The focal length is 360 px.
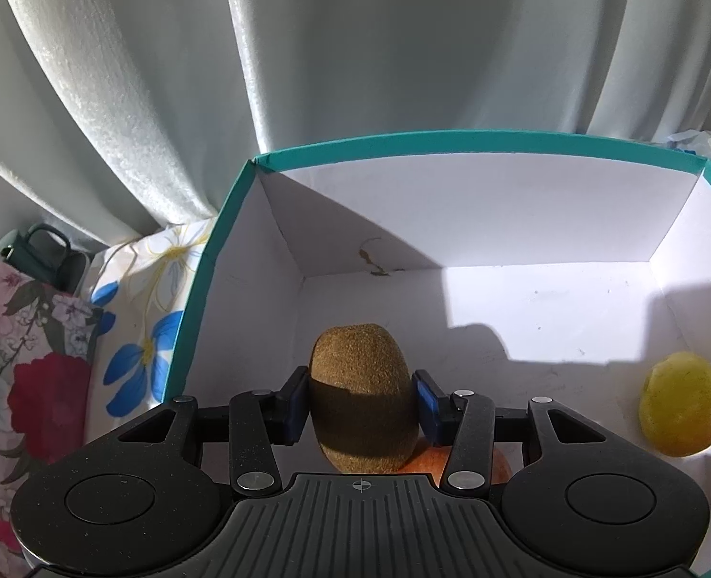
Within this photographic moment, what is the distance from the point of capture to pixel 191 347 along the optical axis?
0.121m

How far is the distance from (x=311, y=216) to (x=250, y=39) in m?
0.123

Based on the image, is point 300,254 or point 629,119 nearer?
point 300,254

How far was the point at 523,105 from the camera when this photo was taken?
0.282 metres

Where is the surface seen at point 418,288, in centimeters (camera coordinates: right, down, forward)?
(4.2, -0.1, 23.6)

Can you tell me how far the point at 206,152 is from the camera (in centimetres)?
25.2

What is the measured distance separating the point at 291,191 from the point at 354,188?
0.115 ft

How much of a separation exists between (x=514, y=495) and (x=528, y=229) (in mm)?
184

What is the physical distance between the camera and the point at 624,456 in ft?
0.182

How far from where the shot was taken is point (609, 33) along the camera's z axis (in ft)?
0.663

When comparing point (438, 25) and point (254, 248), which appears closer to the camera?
point (254, 248)

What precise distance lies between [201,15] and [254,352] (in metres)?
0.215

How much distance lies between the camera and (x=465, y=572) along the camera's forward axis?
0.039 m

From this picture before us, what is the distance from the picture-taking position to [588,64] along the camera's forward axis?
233 millimetres

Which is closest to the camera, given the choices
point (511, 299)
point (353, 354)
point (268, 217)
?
point (353, 354)

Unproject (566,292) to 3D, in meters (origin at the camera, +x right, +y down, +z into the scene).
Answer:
(0.146, 0.002, 0.216)

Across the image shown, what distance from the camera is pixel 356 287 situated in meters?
0.244

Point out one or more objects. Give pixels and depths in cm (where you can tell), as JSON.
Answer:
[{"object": "red-flowered cloth", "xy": [26, 382]}, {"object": "teal box", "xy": [455, 141], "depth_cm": 15.9}, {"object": "brown kiwi", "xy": [362, 386], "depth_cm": 12.0}, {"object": "yellow fruit", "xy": [682, 403]}, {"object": "orange-red fruit", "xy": [436, 463], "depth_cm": 11.9}]
